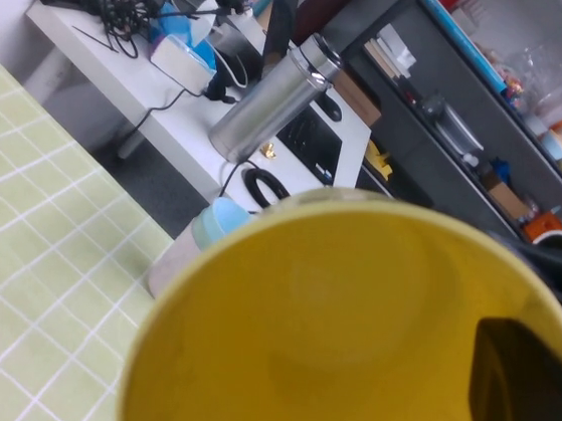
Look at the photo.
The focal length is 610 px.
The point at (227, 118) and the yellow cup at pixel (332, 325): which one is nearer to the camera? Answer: the yellow cup at pixel (332, 325)
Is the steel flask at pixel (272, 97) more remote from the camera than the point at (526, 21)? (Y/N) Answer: N
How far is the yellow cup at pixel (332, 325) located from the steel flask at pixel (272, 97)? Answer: 0.817 meters
